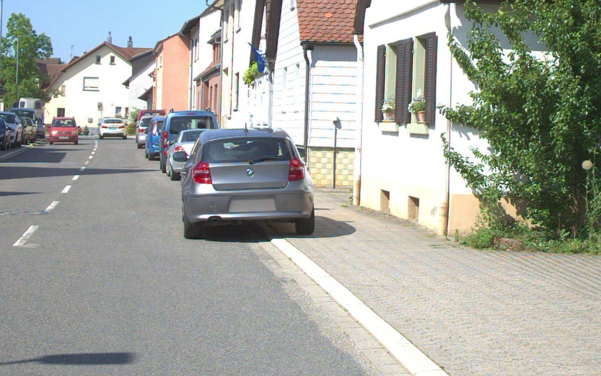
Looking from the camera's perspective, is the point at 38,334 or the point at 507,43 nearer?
the point at 38,334

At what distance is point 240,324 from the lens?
9.82m

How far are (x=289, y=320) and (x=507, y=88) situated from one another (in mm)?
7383

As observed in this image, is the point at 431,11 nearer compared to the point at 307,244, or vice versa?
the point at 307,244

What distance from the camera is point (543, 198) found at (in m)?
17.1

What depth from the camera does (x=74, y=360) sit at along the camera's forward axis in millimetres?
8452

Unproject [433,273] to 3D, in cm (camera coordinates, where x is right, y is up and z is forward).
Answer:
(130, -82, 1319)

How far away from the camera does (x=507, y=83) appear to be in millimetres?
16231

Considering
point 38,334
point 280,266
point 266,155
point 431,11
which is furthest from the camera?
point 431,11

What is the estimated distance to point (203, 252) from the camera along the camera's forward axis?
15.4m

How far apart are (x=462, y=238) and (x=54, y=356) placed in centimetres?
906

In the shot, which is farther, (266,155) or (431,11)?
(431,11)

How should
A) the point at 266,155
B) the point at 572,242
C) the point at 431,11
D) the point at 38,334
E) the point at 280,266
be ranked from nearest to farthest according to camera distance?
the point at 38,334
the point at 280,266
the point at 572,242
the point at 266,155
the point at 431,11

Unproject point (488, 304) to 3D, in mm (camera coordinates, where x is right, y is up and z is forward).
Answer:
(1503, -930, 10850)

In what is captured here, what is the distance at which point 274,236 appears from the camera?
17.6 metres

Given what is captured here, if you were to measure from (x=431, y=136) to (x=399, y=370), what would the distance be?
1187 cm

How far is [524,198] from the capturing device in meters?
17.4

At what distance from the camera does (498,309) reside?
10634mm

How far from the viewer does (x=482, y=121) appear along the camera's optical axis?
17.6 meters

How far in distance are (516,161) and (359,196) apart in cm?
951

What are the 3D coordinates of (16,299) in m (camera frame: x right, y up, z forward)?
(-2.35, -0.91, 11.22)

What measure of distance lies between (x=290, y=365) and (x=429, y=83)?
491 inches

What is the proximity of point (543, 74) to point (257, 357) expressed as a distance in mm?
8324
